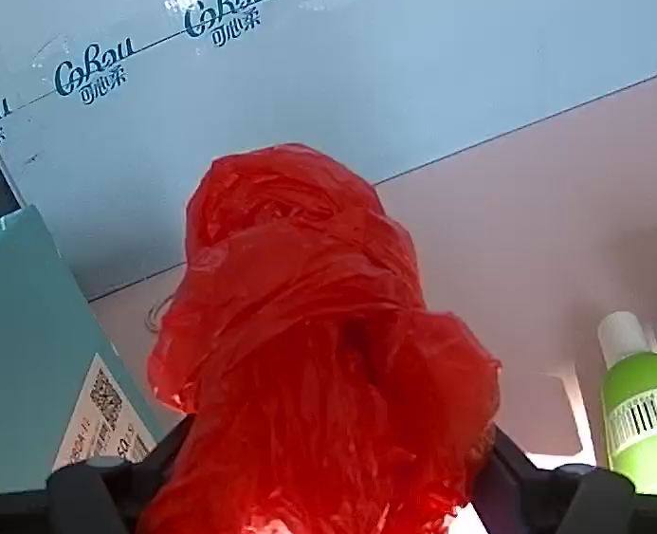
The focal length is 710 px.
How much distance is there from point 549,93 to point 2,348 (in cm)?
37.4

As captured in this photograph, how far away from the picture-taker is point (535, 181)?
375 millimetres

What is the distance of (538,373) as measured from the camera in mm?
243

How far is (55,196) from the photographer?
41.9 cm

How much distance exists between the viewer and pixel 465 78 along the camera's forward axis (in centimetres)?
42.7

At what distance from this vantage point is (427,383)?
0.11 meters

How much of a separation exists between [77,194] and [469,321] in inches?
10.31

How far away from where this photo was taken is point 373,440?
0.347ft

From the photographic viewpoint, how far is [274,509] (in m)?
0.10

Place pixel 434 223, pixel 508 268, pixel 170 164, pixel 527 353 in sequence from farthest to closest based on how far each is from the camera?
pixel 170 164, pixel 434 223, pixel 508 268, pixel 527 353

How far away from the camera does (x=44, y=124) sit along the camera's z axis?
1.308ft

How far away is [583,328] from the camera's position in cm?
25.4

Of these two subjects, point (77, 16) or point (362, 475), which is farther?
point (77, 16)

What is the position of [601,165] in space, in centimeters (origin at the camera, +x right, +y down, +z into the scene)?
(14.9, -5.5, 36.2)

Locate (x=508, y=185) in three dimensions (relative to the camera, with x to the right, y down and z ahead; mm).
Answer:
(100, -45, 381)

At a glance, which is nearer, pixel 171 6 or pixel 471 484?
pixel 471 484

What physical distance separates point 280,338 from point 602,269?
0.21 meters

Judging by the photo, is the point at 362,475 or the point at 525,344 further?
the point at 525,344

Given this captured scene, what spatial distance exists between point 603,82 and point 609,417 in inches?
12.50

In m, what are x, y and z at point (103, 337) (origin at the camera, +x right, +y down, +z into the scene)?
(-0.083, 0.026, 0.250)

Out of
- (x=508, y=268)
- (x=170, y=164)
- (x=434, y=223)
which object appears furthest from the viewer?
(x=170, y=164)

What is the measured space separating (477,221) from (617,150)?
9.6 cm

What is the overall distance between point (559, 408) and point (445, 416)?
5.24 inches
